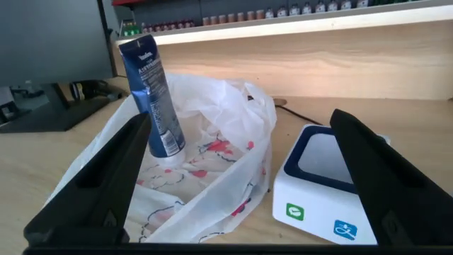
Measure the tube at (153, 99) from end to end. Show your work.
Physical size ≈ 16.7 cm
Opposite edges: (135, 39), (170, 156)
Apparent size = sqrt((170 - 135)^2 + (156 - 39)^2) = 122 px
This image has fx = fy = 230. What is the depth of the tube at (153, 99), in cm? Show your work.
Depth = focal length * physical size / apparent size = 230 * 16.7 / 122 = 31.5 cm
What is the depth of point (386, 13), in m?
0.331
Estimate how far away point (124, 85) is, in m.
0.729
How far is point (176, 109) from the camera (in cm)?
43.7
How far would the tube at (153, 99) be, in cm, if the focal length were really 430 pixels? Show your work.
Depth = focal length * physical size / apparent size = 430 * 16.7 / 122 = 58.9 cm
